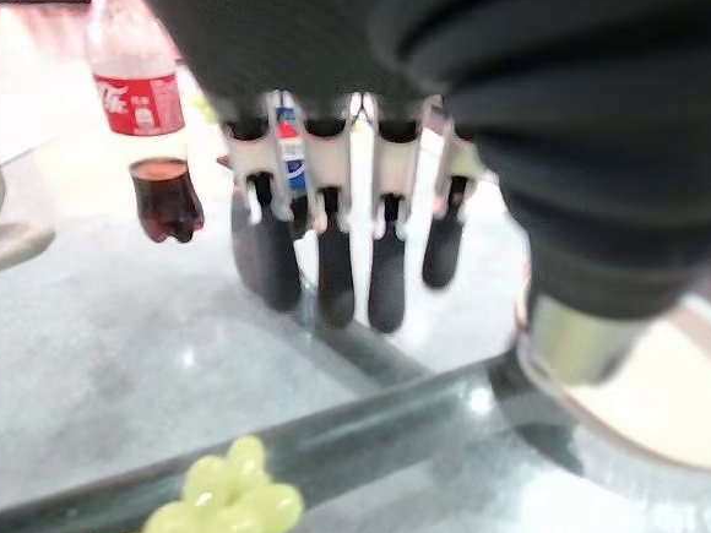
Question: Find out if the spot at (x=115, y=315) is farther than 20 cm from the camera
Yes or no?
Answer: Yes.

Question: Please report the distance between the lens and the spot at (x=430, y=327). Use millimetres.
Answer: 337 mm.

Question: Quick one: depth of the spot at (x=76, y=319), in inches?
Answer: 11.9 in.

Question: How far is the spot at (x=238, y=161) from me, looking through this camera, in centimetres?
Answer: 11.3 cm.

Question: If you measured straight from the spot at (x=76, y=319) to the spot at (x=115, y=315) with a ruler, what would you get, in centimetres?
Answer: 2.6 cm.

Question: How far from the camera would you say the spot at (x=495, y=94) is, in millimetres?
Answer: 51 mm.

